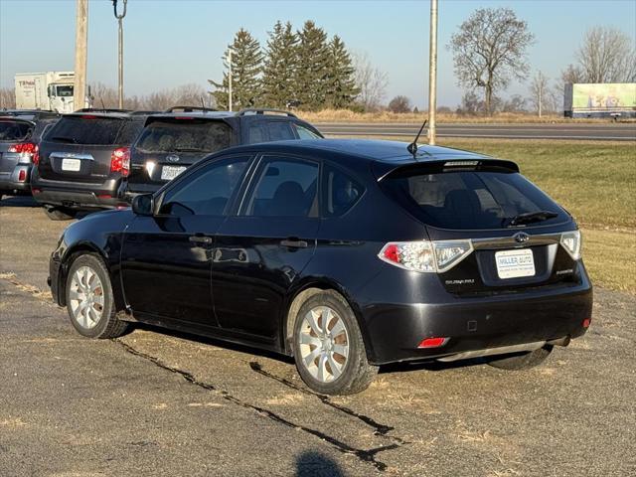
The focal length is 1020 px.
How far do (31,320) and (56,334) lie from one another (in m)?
0.68

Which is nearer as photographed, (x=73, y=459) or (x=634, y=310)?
(x=73, y=459)

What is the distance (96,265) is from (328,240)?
2.46m

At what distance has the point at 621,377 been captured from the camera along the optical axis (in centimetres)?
705

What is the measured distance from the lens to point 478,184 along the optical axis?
260 inches

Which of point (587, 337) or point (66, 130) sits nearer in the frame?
point (587, 337)

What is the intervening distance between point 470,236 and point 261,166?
172 cm

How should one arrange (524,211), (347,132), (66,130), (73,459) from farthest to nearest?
(347,132), (66,130), (524,211), (73,459)

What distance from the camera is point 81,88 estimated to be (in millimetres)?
24812

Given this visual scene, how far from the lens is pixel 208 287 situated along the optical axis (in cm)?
707

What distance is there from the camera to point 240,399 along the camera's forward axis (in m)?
6.31

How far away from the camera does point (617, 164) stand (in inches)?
949

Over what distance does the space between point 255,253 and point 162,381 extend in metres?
1.05

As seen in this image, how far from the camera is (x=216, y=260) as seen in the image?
701 cm

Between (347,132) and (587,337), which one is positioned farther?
(347,132)

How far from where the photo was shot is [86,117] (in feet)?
51.9

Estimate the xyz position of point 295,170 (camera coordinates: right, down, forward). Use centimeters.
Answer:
(-15, -46, 689)

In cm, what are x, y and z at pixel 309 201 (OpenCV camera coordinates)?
(-6, -24, 666)

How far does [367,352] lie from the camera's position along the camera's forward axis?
618 cm

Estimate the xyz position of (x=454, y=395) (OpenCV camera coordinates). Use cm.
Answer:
(87, 100, 652)

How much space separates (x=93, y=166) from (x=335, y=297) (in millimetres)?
9657

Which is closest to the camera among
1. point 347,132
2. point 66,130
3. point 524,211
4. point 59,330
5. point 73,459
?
point 73,459

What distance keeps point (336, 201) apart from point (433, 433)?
166cm
